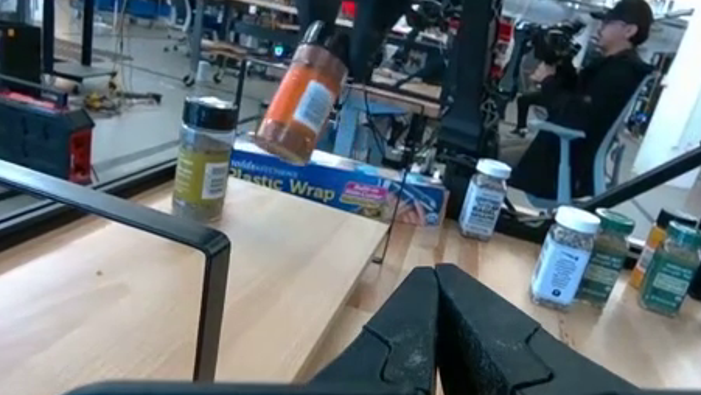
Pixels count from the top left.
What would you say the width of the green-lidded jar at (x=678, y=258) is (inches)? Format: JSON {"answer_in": 2}
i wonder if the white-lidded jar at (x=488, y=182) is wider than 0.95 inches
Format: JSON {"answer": true}
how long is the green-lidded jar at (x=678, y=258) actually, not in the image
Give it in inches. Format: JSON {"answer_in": 4}
